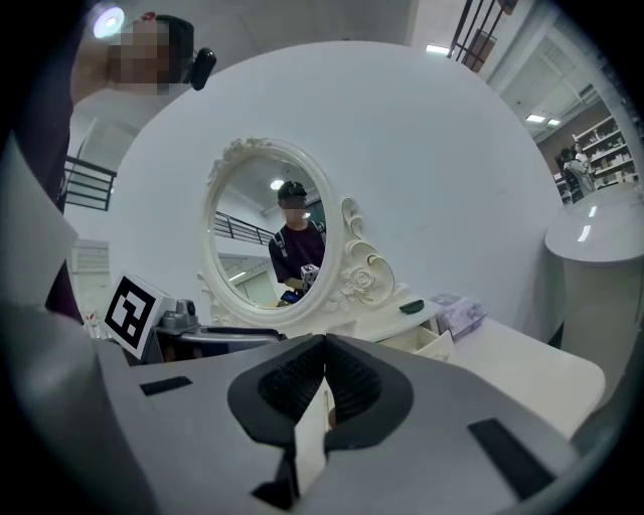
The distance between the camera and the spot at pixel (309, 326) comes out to 43 cm.
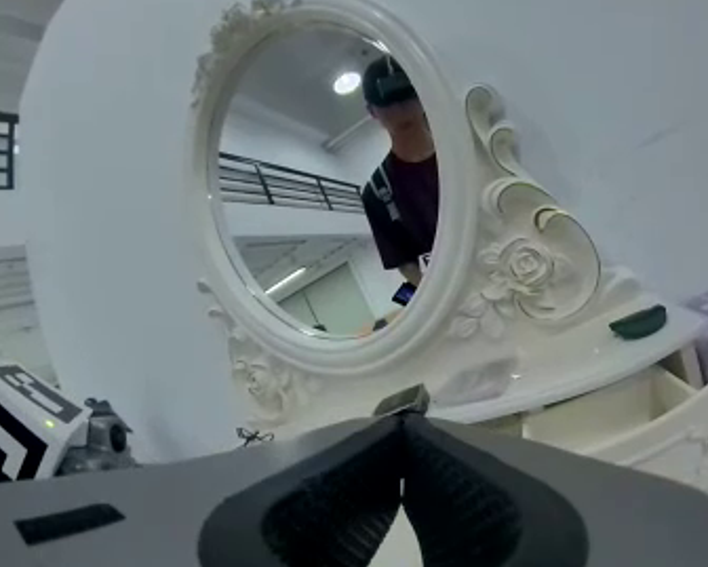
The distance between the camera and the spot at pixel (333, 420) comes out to 52 cm.
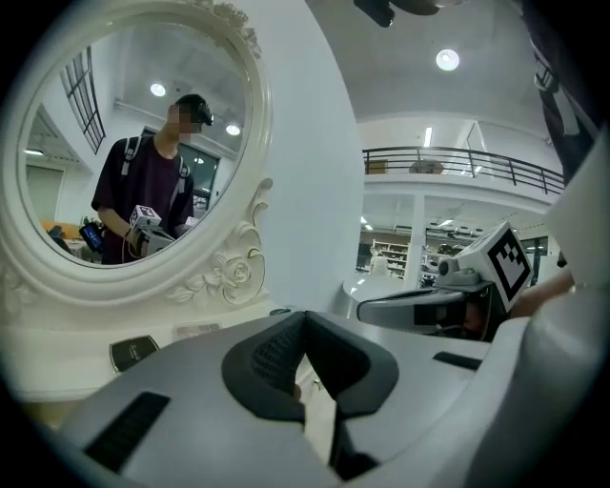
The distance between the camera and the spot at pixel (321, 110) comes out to 56 cm.
